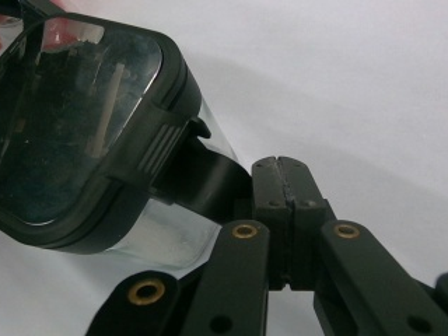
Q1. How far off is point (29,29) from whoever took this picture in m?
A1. About 0.120 m.

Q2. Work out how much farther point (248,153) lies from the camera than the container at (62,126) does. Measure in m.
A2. About 0.073 m.

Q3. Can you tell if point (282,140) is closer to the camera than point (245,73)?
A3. Yes.

